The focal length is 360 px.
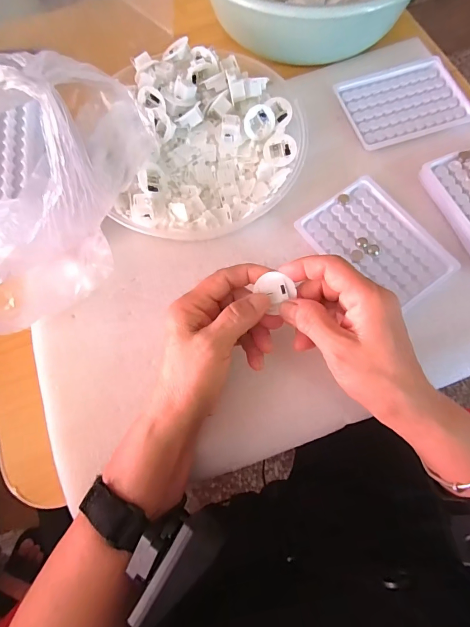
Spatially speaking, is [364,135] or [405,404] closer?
[405,404]

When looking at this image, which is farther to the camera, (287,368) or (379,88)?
(379,88)

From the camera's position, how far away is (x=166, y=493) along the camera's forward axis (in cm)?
26.6

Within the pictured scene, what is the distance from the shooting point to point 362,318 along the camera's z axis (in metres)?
0.233

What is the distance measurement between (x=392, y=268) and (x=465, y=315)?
75mm

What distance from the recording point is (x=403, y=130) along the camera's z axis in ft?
1.247

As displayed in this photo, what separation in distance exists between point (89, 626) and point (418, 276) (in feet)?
1.186

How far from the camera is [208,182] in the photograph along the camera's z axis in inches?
14.08

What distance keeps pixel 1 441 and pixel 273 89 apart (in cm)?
42.9

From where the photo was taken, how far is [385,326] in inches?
8.89

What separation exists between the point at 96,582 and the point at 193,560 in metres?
0.065

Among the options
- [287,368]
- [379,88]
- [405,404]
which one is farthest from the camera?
[379,88]

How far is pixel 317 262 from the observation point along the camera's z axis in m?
0.253

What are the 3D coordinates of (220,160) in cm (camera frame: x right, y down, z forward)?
(-1.4, -15.8, 36.4)

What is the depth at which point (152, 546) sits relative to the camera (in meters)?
0.240

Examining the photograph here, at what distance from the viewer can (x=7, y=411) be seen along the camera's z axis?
1.109 ft

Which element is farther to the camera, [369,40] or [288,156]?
[369,40]

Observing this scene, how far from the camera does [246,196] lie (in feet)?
1.160

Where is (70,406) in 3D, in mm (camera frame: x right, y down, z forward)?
(-138, 77, 307)

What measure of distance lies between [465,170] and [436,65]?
15.9cm

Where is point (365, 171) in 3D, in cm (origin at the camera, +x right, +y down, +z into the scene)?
(14.2, -15.4, 38.2)

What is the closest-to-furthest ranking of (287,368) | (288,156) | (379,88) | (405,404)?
(405,404), (287,368), (288,156), (379,88)

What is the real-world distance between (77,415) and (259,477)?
0.747 m
